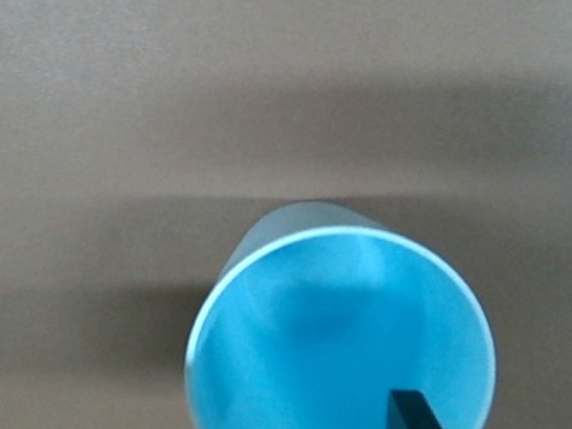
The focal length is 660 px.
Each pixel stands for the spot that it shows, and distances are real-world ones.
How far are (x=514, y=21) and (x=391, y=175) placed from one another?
68 mm

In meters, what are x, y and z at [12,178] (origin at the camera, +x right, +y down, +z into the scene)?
(-0.100, -0.013, 0.235)

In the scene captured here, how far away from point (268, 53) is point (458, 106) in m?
0.070

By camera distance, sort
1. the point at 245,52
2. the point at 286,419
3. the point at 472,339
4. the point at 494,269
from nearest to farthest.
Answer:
the point at 472,339, the point at 286,419, the point at 245,52, the point at 494,269

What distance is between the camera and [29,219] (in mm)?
238

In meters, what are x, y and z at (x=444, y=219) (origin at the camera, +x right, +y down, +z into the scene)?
(0.057, 0.001, 0.247)

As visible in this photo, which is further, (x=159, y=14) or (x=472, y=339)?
(x=159, y=14)

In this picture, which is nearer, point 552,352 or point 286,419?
point 286,419

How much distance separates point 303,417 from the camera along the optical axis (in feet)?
0.692

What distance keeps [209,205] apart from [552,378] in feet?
0.479

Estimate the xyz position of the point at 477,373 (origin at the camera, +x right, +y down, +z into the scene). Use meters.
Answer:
(0.049, 0.040, 0.176)

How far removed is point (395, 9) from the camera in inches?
9.05

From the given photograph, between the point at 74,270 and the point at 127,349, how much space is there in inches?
1.43

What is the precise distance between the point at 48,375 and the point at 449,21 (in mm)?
198

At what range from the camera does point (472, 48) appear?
0.235 metres

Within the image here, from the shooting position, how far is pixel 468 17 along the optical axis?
232 mm

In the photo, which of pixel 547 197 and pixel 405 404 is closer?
pixel 405 404

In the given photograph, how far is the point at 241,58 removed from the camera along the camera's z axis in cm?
23.0

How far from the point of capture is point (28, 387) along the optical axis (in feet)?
0.828

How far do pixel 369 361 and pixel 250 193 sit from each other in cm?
7.1

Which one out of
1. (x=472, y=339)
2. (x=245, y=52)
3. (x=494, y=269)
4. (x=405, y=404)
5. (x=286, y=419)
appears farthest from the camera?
(x=494, y=269)

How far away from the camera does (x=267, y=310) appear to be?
248 mm

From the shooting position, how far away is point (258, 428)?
0.199m
